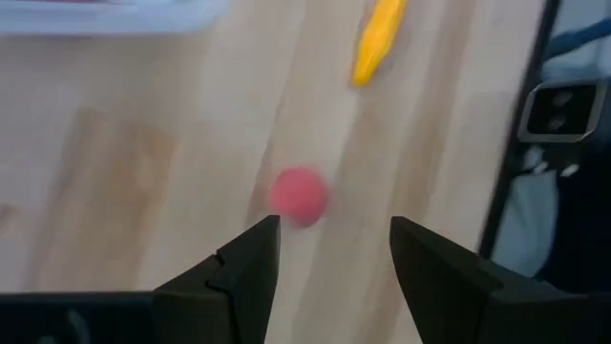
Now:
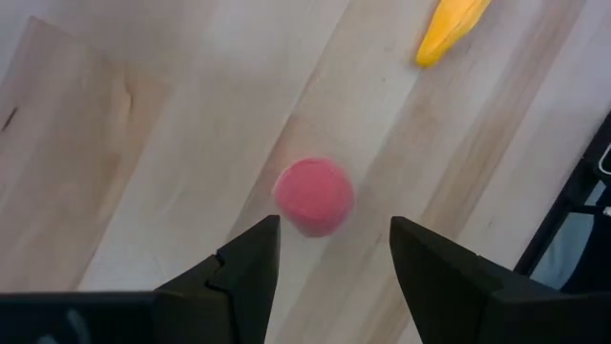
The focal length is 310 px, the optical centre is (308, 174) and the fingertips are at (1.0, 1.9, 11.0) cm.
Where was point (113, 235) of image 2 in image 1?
[150, 254]
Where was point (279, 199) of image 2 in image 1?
[272, 203]
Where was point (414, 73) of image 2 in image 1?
[355, 92]
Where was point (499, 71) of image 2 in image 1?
[421, 77]
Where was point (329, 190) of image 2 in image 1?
[307, 187]
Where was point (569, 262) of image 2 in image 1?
[543, 224]
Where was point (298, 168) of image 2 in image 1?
[283, 177]
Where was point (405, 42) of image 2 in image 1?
[342, 71]
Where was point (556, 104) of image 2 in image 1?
[474, 93]
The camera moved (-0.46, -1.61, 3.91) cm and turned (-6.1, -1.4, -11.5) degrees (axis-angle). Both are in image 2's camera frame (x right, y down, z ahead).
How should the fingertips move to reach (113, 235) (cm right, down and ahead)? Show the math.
In image 1: (150, 254)
Lens distortion: small
Without the rotation = (150, 254) rotated by (6.1, 1.4, 11.5) degrees = (153, 188)
Disparity in y = 188 − 235 = -47 px
Pixels from centre = 188 − 174 = 14 px
Depth = (focal length × move down − pixels from centre × move ahead) / disparity = (310 × (-1.61) − 14 × 3.91) / (-47) = (-499.1 − 54.74) / (-47) = -553.84 / (-47) = 11.8 cm
Right of the camera = (x − centre x) × depth / focal length = (113 − 308) × 11.8 / 310 = -7.4 cm
Down from the camera = (y − centre y) × depth / focal length = (235 − 174) × 11.8 / 310 = 2.3 cm
From the fingertips = (right, down, depth) − fingertips = (-7.4, 2.3, 11.8) − (1.0, 1.9, 11.0) = (-8.4, 0.4, 0.8) cm
Between the fingers? no
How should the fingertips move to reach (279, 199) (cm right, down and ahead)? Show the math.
In image 1: (272, 203)
Lens distortion: small
Without the rotation = (272, 203) rotated by (6.1, 1.4, 11.5) degrees = (278, 163)
Disparity in y = 163 − 199 = -36 px
Pixels from centre = 163 − 174 = -11 px
Depth = (focal length × move down − pixels from centre × move ahead) / disparity = (310 × (-1.61) − (-11) × 3.91) / (-36) = (-499.1 − (-43.01)) / (-36) = -456.09 / (-36) = 12.7 cm
Right of the camera = (x − centre x) × depth / focal length = (279 − 308) × 12.7 / 310 = -1.2 cm
Down from the camera = (y − centre y) × depth / focal length = (199 − 174) × 12.7 / 310 = 1.0 cm
From the fingertips = (right, down, depth) − fingertips = (-1.2, 1.0, 12.7) − (1.0, 1.9, 11.0) = (-2.2, -0.9, 1.7) cm
Between the fingers? no
